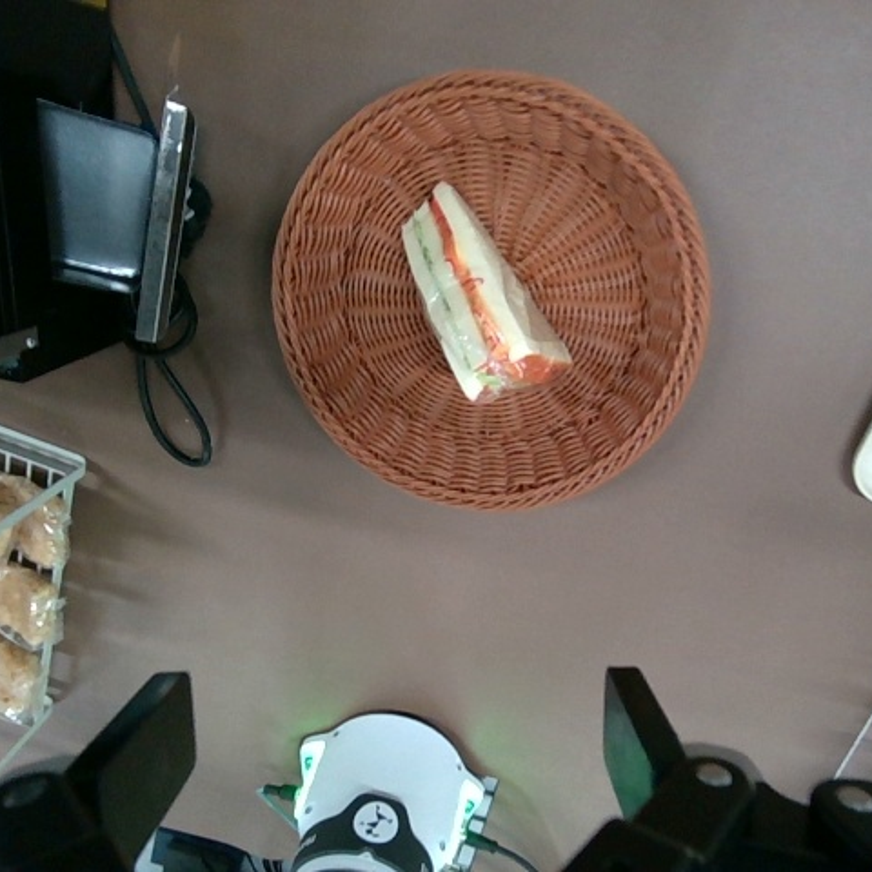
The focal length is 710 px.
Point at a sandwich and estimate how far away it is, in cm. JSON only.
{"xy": [482, 295], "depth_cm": 42.0}
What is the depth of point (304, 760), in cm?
70.5
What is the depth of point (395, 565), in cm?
62.7
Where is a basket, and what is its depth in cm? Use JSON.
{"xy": [335, 389], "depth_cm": 52.0}
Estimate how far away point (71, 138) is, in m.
0.452
